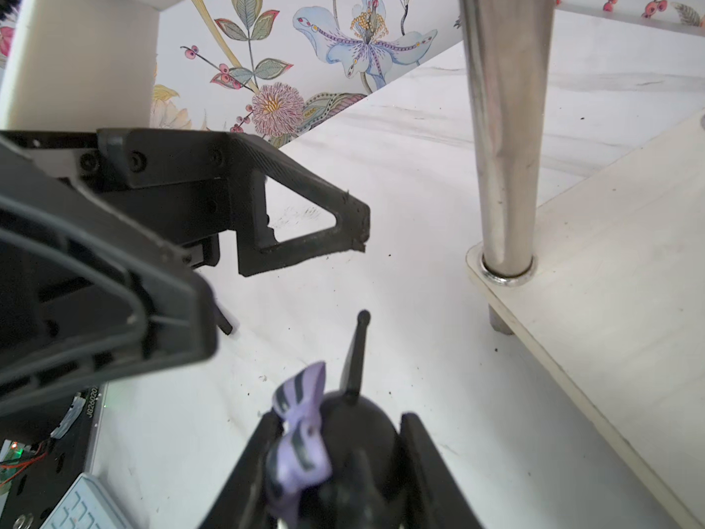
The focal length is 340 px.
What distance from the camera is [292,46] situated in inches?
19.11

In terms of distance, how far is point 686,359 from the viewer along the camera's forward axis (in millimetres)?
151

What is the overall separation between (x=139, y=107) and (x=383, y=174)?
29.5cm

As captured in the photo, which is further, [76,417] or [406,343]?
[76,417]

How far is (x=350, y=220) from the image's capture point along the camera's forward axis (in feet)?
0.458

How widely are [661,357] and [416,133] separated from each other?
12.97 inches

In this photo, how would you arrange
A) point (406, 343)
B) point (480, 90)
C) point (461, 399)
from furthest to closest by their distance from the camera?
1. point (406, 343)
2. point (461, 399)
3. point (480, 90)

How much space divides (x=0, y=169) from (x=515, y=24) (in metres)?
0.140

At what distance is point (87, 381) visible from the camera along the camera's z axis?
0.070 m

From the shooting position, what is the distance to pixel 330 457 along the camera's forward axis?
0.075 metres

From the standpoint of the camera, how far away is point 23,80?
95 mm

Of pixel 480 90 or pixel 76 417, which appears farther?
pixel 76 417

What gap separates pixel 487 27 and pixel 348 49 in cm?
48.8

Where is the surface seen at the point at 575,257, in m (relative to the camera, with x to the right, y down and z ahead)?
(0.123, -0.005, 0.192)

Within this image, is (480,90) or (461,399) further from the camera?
(461,399)

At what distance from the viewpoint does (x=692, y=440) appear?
138 mm

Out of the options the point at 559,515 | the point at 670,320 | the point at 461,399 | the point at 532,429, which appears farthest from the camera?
the point at 461,399

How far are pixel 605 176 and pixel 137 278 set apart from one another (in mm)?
257

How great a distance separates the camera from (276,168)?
0.146m

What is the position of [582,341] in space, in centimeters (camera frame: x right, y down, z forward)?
(10.9, 3.3, 16.8)

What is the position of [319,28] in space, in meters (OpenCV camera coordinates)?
(-0.052, -0.337, 0.483)

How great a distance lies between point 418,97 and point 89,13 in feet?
1.400

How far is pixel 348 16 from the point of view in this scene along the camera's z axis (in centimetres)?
48.7
